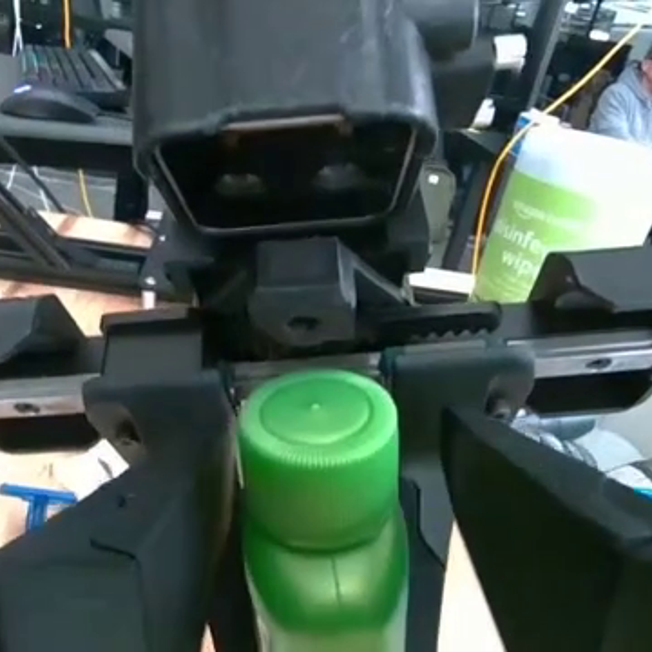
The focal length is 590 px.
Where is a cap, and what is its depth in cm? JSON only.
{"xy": [317, 417], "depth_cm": 8.3}
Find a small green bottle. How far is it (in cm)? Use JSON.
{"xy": [325, 533], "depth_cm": 7.9}
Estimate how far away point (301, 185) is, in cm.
11.2
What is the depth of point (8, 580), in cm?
3.6
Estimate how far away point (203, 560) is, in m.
0.08
